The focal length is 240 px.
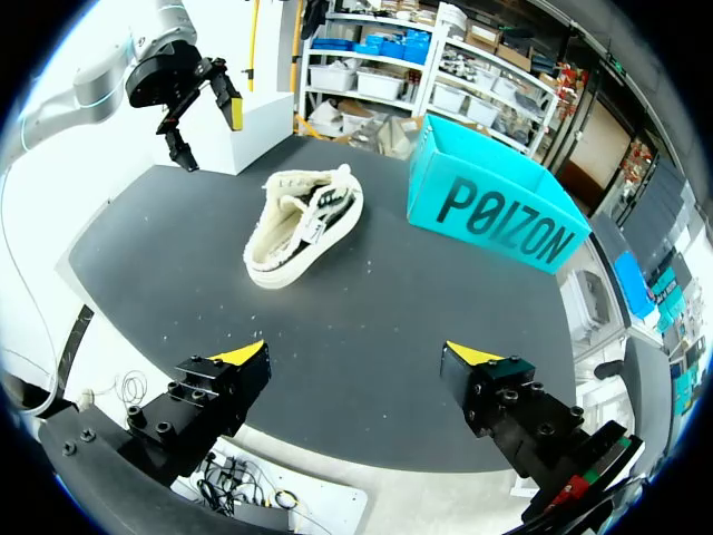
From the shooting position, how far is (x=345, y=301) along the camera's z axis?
12.39 inches

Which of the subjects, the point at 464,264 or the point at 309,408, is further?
the point at 464,264

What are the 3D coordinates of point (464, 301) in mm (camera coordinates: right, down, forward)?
(168, 58, 343)

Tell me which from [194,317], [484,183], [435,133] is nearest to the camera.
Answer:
[194,317]

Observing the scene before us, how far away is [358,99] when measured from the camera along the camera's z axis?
6.750 feet

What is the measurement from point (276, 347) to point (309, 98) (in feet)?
8.952

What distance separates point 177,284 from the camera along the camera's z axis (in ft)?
0.923

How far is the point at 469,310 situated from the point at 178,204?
1.954 ft

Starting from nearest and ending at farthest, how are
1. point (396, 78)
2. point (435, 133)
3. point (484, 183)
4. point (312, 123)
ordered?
point (484, 183) → point (435, 133) → point (396, 78) → point (312, 123)

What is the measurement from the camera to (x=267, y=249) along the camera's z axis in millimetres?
315

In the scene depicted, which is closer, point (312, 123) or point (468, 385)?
point (468, 385)

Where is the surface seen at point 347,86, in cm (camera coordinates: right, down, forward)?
(-10.1, -168.8, 176.0)

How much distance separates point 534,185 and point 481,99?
164.8 centimetres

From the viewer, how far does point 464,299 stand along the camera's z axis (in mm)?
346

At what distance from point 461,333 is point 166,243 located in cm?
51.6

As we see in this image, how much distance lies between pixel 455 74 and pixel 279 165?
1965mm

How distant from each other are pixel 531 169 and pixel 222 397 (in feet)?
2.527

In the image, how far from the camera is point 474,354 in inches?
3.59

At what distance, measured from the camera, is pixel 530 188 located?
539mm

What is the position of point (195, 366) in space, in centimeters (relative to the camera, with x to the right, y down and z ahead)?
(-5.7, 3.6, 6.3)

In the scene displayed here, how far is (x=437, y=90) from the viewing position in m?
1.560

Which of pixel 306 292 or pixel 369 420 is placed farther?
pixel 306 292

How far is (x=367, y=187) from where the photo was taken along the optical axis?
494 millimetres
